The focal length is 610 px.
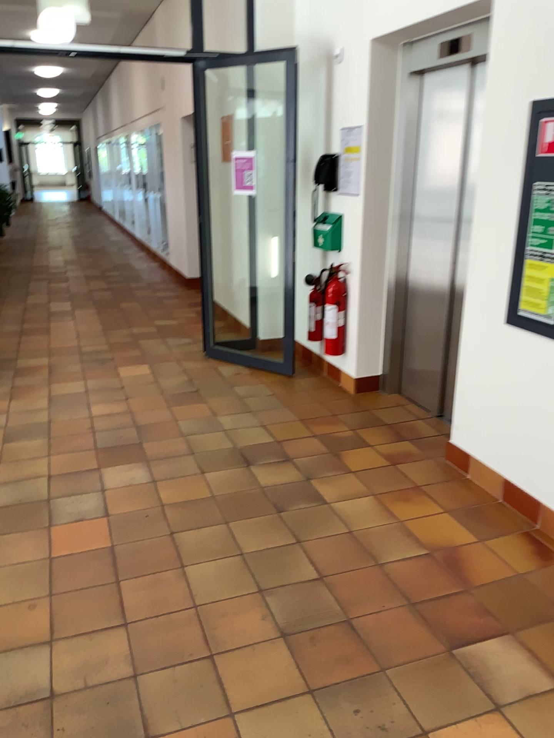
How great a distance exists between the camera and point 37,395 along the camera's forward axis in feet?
13.9

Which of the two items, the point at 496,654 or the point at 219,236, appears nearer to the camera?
the point at 496,654

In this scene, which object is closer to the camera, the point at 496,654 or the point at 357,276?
the point at 496,654

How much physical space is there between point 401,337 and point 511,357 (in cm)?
141

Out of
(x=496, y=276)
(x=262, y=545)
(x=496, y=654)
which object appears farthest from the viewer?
(x=496, y=276)

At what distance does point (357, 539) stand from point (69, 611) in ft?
3.92

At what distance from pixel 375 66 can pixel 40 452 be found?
3.03m

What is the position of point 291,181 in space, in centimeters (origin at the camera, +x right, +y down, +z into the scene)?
(11, -126, 429)

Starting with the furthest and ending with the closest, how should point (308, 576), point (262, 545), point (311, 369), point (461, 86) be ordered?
point (311, 369) > point (461, 86) > point (262, 545) > point (308, 576)

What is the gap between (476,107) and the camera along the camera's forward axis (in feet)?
11.2

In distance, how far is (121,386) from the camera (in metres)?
4.39

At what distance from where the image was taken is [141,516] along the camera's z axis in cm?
281

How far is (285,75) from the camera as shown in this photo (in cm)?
411

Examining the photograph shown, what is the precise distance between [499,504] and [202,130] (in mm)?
3487

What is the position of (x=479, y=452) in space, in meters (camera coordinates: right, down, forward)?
(1.06, 0.48, 3.19)

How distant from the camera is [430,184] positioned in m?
3.87

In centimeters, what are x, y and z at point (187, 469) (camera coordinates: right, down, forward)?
(-47, 58, 324)

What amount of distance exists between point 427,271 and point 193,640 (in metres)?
2.75

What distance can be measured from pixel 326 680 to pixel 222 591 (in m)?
0.55

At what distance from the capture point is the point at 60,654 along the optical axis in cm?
203

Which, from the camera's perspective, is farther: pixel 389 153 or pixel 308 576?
pixel 389 153

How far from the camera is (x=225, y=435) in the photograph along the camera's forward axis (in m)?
3.65

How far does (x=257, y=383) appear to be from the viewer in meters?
4.49
